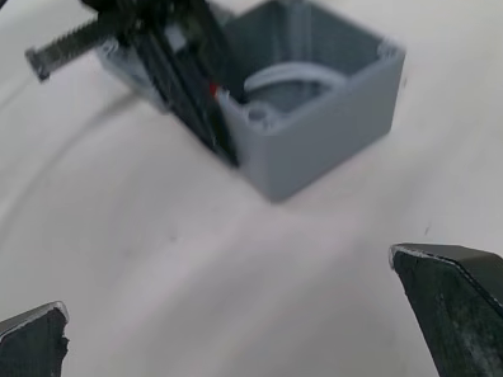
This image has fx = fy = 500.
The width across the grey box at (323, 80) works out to 7.2 centimeters.
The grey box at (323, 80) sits 22.8 centimeters from the camera.
